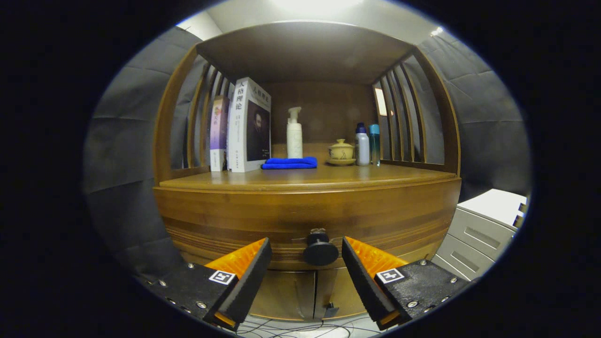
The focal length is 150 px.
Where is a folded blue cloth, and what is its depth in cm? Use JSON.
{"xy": [289, 163], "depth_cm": 37.2}
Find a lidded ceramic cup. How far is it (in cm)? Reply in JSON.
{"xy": [341, 151], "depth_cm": 39.9}
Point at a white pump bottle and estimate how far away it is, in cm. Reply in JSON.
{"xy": [294, 134], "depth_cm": 41.4}
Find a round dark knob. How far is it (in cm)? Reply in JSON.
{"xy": [320, 252], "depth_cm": 14.4}
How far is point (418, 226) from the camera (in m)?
0.18
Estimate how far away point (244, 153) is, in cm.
31.7
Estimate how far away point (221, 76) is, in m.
0.33
